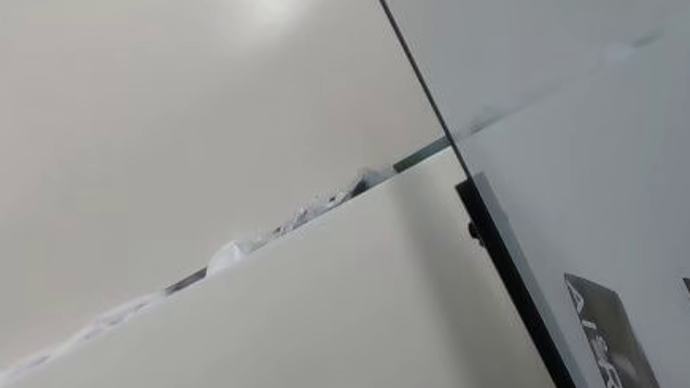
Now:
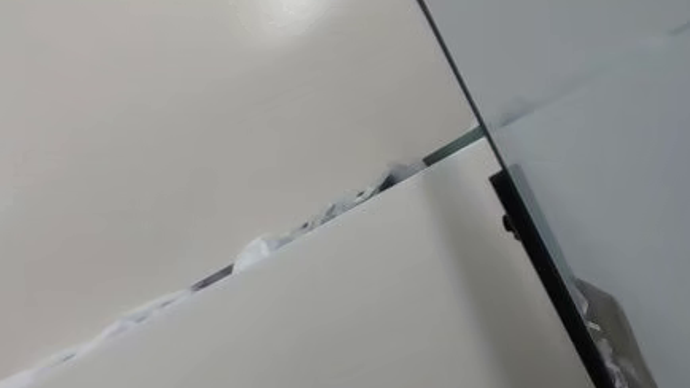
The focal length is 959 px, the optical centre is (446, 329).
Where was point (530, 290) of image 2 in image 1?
[498, 294]
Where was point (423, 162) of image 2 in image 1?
[393, 169]
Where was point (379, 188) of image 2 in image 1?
[351, 193]
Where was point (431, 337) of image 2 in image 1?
[402, 341]
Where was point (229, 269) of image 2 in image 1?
[203, 272]
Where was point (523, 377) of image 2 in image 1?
[492, 380]
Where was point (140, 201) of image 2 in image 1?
[115, 204]
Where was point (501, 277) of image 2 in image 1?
[470, 282]
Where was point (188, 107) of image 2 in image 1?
[163, 112]
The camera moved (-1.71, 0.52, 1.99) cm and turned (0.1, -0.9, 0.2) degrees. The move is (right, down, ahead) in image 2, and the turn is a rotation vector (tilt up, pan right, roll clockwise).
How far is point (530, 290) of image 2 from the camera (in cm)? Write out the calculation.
Same point in image 1: (498, 294)
Lens distortion: small
Corrected for the turn = (498, 294) rotated by (-0.1, 0.9, -0.2) degrees = (513, 295)
Parallax in x = 513 - 530 = -17 px
Pixels from centre = 513 - 446 = 67 px
Depth = (focal length · move right - pixels from centre · move ahead) / parallax = (959 · (-1.71) - 67 · 1.99) / (-17) = (-1639.89 - 133.33) / (-17) = -1773.22 / (-17) = 104.3 cm
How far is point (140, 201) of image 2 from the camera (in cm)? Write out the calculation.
Same point in image 1: (115, 204)
Lens distortion: small
Corrected for the turn = (115, 204) rotated by (-0.1, 0.9, -0.2) degrees = (131, 207)
Parallax in x = 131 - 140 = -9 px, too small to triangulate
Depth ≈ 115.4 cm
